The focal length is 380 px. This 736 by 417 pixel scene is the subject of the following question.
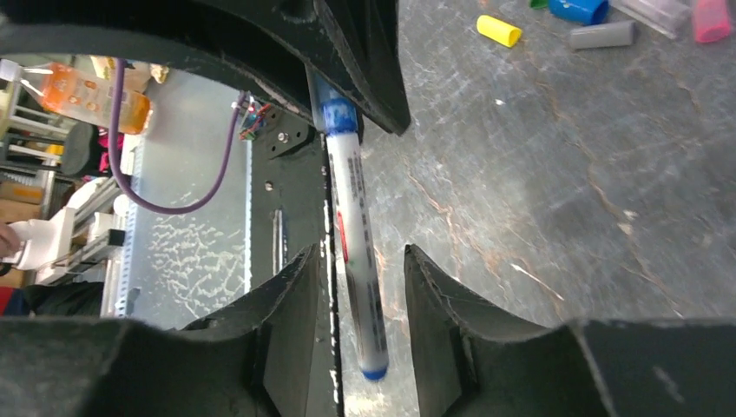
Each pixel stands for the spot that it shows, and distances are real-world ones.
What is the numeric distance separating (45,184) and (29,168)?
17.9cm

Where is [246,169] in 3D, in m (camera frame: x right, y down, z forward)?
(-0.139, -0.047, 0.438)

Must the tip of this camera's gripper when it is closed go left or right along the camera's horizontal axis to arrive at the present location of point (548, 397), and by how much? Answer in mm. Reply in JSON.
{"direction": "right", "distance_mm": 20}

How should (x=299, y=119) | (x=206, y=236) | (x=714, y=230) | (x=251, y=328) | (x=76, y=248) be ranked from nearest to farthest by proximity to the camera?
(x=251, y=328) < (x=714, y=230) < (x=299, y=119) < (x=206, y=236) < (x=76, y=248)

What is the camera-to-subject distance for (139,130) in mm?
688

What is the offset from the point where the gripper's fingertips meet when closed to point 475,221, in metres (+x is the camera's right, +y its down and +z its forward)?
(0.073, -0.009, 0.098)

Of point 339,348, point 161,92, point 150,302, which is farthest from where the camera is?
point 161,92

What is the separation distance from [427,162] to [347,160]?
0.162 m

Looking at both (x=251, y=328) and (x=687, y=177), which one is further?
(x=687, y=177)

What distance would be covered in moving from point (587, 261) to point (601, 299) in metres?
0.020

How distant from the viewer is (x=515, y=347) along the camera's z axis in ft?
0.141

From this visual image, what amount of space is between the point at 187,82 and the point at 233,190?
10.94 inches

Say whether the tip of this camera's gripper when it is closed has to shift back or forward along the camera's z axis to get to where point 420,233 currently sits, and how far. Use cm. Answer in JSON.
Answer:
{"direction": "forward", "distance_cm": 12.4}

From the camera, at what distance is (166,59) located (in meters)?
0.099

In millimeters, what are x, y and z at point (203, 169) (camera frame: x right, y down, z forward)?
(-223, -55, 513)

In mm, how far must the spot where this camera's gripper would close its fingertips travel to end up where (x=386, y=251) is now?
142

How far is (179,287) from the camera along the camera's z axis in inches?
19.39

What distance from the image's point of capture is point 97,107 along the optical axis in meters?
0.622

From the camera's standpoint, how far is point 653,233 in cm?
18.5

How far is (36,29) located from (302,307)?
8.1 cm

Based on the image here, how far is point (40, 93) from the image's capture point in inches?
23.15

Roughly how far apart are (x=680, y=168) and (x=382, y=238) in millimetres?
186

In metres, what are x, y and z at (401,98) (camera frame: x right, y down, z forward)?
(0.014, -0.044, 0.148)

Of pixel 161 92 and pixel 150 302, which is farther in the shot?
pixel 161 92

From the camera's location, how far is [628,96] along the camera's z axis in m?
0.203

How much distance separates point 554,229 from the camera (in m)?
0.215

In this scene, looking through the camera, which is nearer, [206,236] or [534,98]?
[534,98]
